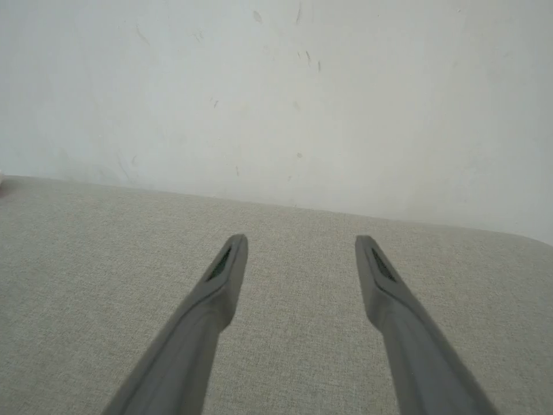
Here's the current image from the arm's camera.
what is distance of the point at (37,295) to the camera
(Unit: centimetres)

That's 27.8 centimetres.

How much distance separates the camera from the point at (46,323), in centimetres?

25.1 centimetres, roughly.

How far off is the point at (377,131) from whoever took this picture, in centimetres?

The point at (377,131) sits about 46.7 centimetres away.

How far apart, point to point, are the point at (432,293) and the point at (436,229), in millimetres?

It's about 147 millimetres.

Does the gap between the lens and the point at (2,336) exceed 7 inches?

Yes.

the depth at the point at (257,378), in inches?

Approximately 8.4 inches.

